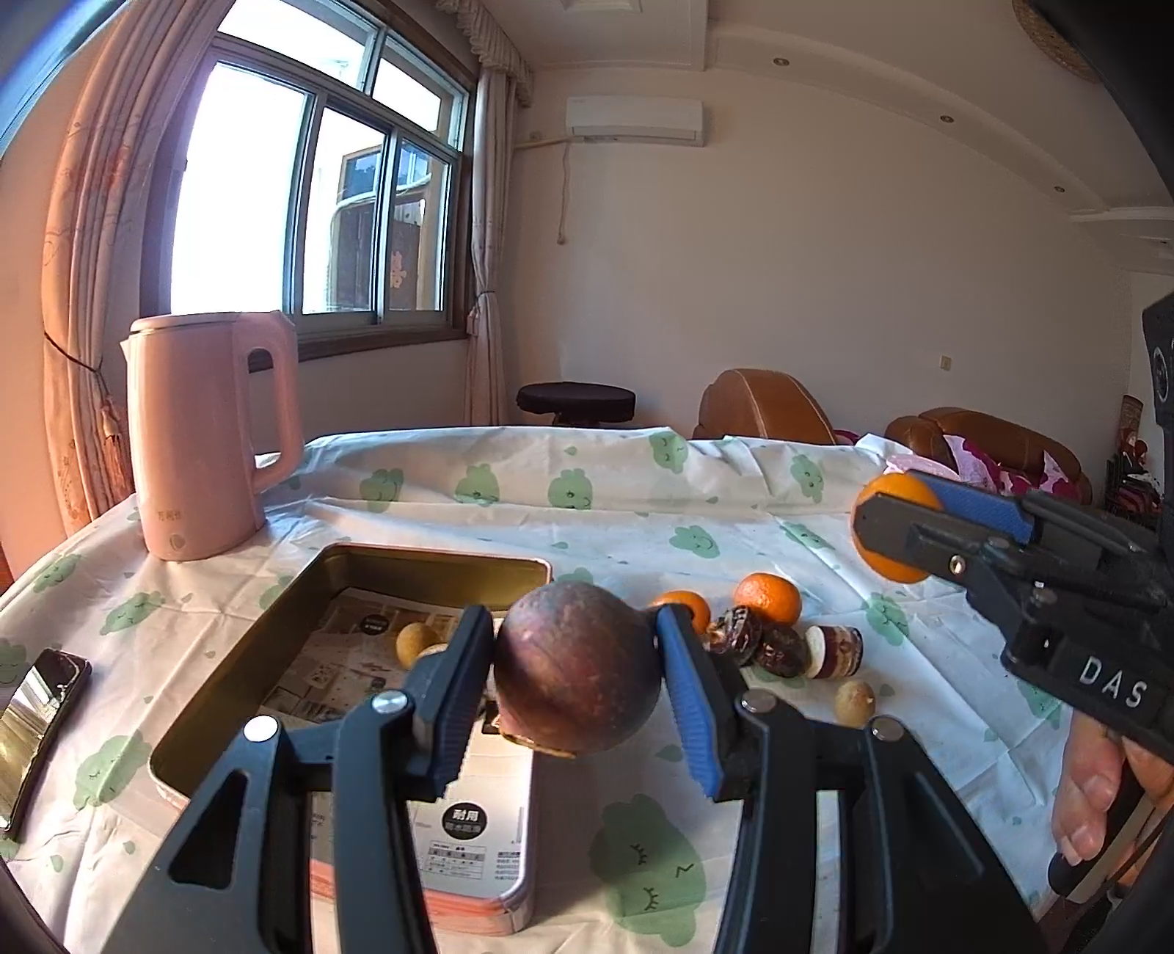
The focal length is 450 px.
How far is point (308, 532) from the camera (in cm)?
35.9
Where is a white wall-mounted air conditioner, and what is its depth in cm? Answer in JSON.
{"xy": [593, 117], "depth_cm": 188.1}
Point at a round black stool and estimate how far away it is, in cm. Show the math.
Position in the image: (577, 405)
Edges: (516, 401), (635, 407)
Apparent size = sqrt((635 - 516)^2 + (407 - 401)^2) = 119 px
Actual size: about 58.3 cm
Depth = focal length * actual size / apparent size = 450 * 58.3 / 119 = 220.5 cm
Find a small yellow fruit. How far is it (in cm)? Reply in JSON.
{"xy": [413, 637], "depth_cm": 22.0}
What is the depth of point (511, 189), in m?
2.231
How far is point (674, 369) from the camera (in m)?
2.477
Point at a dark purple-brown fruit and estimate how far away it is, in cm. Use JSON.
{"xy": [577, 660], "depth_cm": 10.0}
